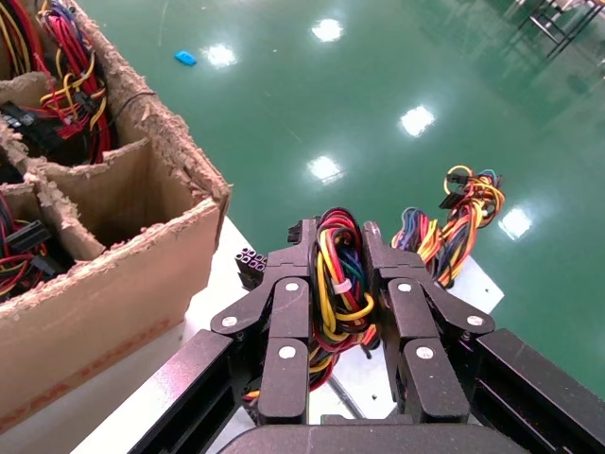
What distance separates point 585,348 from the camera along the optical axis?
5.652 ft

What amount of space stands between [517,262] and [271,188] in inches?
46.12

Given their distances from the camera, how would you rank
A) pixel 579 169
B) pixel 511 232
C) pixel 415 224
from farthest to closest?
pixel 579 169 → pixel 511 232 → pixel 415 224

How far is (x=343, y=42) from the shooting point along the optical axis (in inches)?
87.63

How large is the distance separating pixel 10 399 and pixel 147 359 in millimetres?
169

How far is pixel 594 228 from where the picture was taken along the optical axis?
2.192 m

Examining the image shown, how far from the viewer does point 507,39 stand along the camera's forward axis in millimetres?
3032

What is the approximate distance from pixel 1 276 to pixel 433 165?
1.919m

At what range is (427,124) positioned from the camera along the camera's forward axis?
6.981 feet

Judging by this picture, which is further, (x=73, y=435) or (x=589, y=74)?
(x=589, y=74)

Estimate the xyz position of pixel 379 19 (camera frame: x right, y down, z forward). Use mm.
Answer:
(469, -1259, 2492)

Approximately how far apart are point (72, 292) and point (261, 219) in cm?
122.4

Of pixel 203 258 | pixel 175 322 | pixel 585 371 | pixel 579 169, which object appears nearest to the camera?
pixel 203 258

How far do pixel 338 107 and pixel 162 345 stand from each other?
1641 millimetres

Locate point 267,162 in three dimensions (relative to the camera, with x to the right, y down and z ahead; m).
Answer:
(-0.137, -0.252, 1.619)

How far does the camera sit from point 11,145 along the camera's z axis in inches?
12.03

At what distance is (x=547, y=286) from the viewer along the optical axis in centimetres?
183.7

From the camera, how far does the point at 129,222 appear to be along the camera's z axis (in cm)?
40.6

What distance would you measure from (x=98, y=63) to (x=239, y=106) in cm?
142.5

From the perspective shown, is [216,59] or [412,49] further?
[412,49]

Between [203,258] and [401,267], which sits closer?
[401,267]

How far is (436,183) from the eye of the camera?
1922mm

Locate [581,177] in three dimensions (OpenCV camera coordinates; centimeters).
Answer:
(167.4, -29.7, 241.3)
